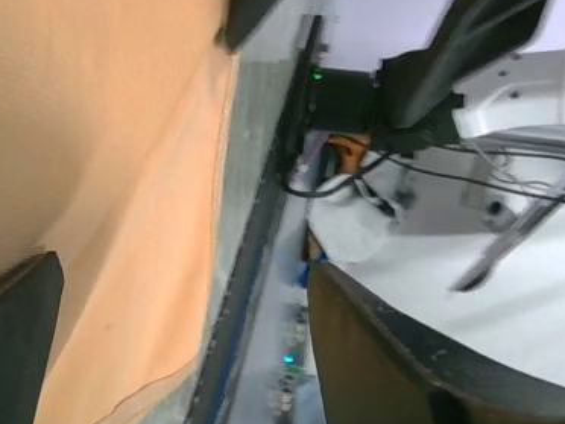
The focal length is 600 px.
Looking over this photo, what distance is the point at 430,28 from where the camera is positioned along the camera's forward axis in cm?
85.1

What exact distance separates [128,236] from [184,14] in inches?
3.48

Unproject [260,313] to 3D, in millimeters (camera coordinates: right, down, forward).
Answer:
(-21, 92, 542)

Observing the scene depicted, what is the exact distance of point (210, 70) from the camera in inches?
10.49

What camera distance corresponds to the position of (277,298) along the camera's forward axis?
66.7 cm

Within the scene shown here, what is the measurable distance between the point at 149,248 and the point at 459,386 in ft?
0.551

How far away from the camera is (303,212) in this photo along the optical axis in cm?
81.6

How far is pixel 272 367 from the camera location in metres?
0.730

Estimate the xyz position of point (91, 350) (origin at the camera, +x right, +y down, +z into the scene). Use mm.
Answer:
(-62, 45, 187)

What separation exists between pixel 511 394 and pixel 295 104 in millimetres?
482

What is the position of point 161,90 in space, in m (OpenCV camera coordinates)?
(-0.044, -0.045, 0.214)

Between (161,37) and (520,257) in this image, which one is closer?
(161,37)

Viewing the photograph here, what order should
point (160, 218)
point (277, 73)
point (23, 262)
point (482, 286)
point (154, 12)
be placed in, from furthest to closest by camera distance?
point (482, 286)
point (277, 73)
point (160, 218)
point (154, 12)
point (23, 262)

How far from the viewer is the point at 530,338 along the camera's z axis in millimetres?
1356

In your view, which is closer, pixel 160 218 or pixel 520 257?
pixel 160 218

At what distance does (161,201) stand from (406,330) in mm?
150

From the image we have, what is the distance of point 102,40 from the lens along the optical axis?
0.165 metres

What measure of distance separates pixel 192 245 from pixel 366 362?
19.4cm

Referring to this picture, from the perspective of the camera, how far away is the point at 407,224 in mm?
1168

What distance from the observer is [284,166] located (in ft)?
1.762

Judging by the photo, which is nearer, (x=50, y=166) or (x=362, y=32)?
(x=50, y=166)

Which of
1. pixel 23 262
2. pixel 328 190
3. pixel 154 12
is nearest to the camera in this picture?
pixel 23 262

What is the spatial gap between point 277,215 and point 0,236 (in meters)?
0.429
